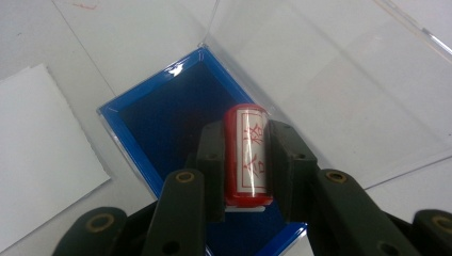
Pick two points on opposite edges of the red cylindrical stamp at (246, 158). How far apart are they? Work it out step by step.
Real size ≈ 4.2 cm
Edges: (244, 105), (249, 207)
Size in pixels = √((249 − 244)² + (207 − 105)²) = 102 px
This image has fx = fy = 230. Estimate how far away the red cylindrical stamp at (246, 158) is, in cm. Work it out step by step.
Depth = focal length × real size / size in pixels = 230 × 4.2 / 102 = 9.5 cm
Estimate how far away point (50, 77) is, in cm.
16.6
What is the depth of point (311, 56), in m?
0.186
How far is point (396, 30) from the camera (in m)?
0.200
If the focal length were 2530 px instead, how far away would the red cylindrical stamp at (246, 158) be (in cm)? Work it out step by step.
Depth = focal length × real size / size in pixels = 2530 × 4.2 / 102 = 104.2 cm
